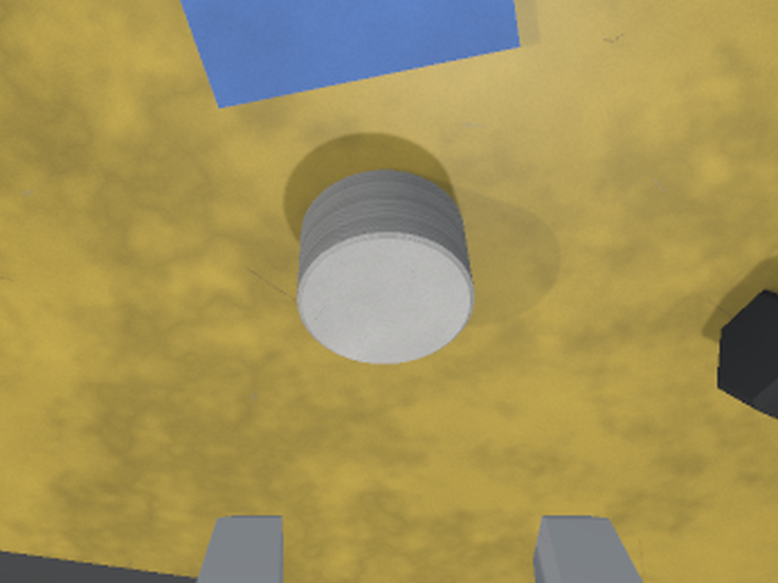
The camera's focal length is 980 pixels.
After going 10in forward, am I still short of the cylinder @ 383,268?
no
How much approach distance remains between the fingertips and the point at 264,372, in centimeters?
14.9cm
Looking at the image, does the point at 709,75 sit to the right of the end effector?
yes
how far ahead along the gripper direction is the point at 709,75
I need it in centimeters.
14.4cm
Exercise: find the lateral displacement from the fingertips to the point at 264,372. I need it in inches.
left 1.1in
